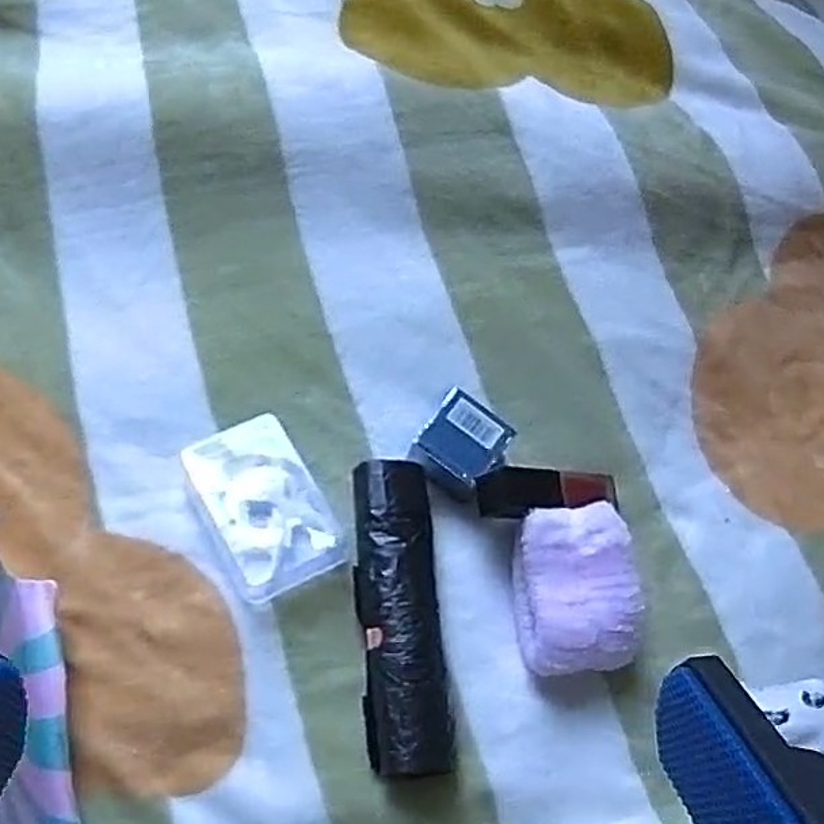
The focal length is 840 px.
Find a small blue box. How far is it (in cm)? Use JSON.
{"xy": [461, 445], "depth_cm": 40.0}
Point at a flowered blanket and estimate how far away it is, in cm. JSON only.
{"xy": [2, 189], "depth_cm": 44.4}
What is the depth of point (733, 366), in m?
0.463
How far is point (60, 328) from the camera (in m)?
0.429
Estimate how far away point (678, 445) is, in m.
0.443
